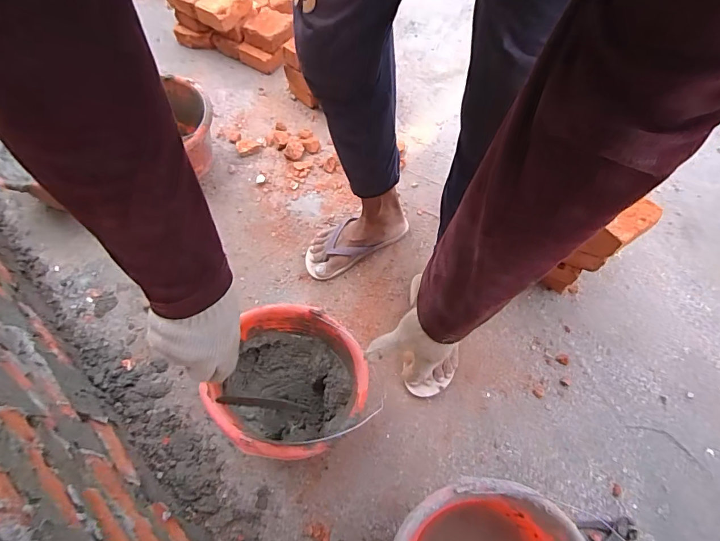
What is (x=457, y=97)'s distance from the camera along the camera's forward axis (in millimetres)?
1145

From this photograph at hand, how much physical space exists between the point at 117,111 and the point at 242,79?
3.428 ft

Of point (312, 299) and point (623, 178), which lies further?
point (312, 299)

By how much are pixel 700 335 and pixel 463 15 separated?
3.676ft

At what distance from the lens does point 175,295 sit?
1.176ft

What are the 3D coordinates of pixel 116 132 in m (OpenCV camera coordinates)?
(-0.161, -0.092, 0.271)

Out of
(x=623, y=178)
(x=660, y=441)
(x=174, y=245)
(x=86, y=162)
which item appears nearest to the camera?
(x=623, y=178)

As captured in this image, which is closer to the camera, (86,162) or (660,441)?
(86,162)

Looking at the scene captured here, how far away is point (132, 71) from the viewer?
0.878 ft

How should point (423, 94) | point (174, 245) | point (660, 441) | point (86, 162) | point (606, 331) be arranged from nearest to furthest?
point (86, 162) < point (174, 245) < point (660, 441) < point (606, 331) < point (423, 94)

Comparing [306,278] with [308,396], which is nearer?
[308,396]

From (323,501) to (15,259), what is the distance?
814mm

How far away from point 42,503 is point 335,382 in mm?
393

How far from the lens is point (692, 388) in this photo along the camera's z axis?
0.786 m

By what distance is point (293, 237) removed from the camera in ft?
3.091

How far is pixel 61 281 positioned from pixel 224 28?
2.544 feet

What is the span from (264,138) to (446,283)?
830 mm

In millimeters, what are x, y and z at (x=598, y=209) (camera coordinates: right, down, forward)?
(155, -40, 266)

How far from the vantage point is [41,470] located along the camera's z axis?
41.7 centimetres

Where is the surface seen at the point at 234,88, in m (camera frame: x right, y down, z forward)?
(-0.359, -0.520, 1.172)

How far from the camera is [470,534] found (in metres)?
0.622

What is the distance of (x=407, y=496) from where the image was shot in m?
0.684

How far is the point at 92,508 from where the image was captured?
1.478ft
